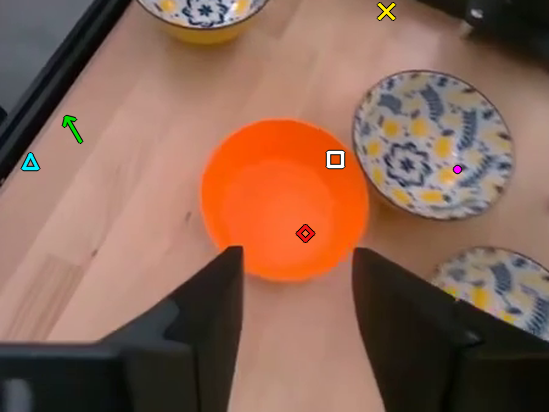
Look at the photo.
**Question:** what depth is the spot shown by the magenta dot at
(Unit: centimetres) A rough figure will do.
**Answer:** 33 centimeters.

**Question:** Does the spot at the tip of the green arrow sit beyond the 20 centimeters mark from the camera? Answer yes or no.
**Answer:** Yes.

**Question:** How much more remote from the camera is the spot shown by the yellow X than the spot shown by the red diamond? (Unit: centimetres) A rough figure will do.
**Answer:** 8 centimeters.

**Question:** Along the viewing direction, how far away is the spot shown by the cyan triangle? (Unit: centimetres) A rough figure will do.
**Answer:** 31 centimeters.

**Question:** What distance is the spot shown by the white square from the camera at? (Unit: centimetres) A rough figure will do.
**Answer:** 31 centimeters.

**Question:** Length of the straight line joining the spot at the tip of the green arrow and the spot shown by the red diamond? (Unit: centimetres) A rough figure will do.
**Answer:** 23 centimeters.

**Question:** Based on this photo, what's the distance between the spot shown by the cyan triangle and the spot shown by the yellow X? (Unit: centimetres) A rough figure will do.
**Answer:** 36 centimeters.

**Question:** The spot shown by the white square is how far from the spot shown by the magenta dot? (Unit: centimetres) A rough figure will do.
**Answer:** 11 centimeters.

